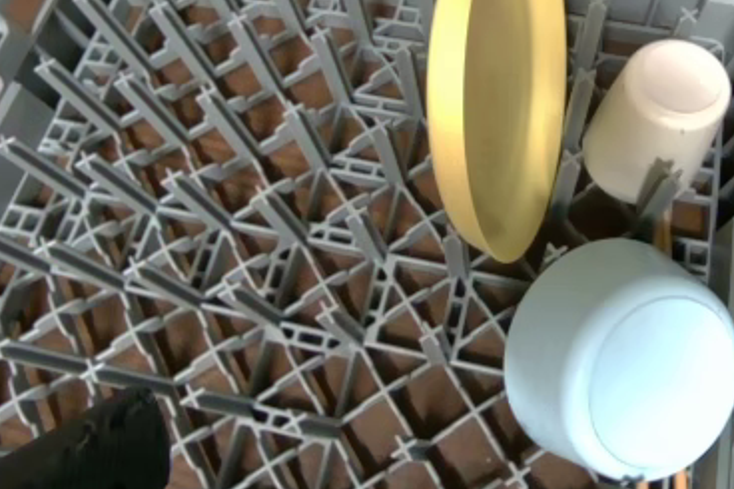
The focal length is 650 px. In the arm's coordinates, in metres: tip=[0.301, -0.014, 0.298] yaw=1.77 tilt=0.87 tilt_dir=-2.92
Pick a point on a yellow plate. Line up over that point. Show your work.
Yellow plate: pixel (495, 54)
Spot straight below the gripper: (456, 461)
Gap right in the picture: about 0.022 m
Gap up in the picture: about 0.214 m
Picture right, in the arm's axes = (cos(yaw), sin(yaw)) = (cos(1.77), sin(1.77)) = (-0.198, 0.980)
Picture up, in the arm's axes = (-sin(yaw), cos(yaw)) = (-0.980, -0.198)
Move = gap right * picture right + gap up * picture up = 0.022 * (-0.198, 0.980) + 0.214 * (-0.980, -0.198) = (-0.214, -0.021) m
New position = tip + move = (0.301, -0.014) + (-0.214, -0.021) = (0.087, -0.035) m
Distance to move = sqrt((-0.214)^2 + (-0.021)^2) = 0.215 m
Lined up before moving (within 0.02 m)? 0.215 >= 0.02, so no
